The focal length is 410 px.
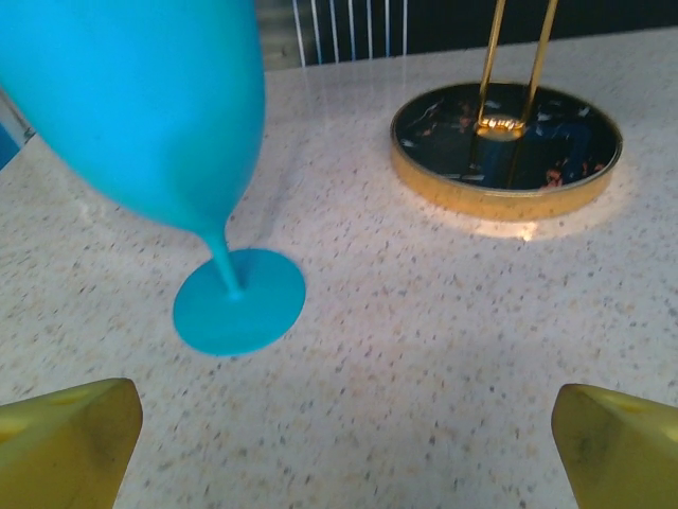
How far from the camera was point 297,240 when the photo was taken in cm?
26.3

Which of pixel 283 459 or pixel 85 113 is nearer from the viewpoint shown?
pixel 85 113

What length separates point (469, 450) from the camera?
16.7 cm

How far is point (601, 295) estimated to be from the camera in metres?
0.21

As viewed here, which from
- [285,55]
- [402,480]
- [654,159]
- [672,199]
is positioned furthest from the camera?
[285,55]

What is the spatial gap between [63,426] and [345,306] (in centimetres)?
16.1

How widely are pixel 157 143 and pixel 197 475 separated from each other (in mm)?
135

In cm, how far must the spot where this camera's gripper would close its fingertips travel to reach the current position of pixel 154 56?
9.5

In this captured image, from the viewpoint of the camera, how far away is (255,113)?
14.3 cm

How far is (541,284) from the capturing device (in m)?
0.22

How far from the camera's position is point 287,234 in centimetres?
26.7

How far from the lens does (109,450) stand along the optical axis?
0.08m

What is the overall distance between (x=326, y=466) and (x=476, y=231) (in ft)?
0.52

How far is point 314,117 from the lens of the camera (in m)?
0.37

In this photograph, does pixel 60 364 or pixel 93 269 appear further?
pixel 93 269

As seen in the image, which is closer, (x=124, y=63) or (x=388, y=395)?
(x=124, y=63)

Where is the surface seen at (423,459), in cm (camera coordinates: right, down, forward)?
(3.4, 8.4, 16.7)

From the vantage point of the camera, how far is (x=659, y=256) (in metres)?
0.23

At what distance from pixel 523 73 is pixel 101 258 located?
0.40 meters

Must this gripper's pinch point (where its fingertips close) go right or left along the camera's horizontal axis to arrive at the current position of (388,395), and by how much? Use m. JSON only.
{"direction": "right", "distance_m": 0.021}

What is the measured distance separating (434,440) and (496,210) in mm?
144

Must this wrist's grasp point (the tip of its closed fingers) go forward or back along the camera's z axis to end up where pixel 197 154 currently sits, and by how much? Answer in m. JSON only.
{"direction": "forward", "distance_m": 0.036}

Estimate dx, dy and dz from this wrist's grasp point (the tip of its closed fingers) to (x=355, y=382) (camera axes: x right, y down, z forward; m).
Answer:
(0.006, 0.026, 0.100)

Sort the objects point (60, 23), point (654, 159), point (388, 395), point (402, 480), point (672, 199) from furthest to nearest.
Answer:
point (654, 159), point (672, 199), point (388, 395), point (402, 480), point (60, 23)

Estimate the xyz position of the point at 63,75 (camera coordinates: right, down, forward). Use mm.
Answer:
(-68, -44, 100)

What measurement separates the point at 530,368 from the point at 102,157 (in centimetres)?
19.0

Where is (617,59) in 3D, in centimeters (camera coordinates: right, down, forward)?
(26.9, -18.7, 39.5)
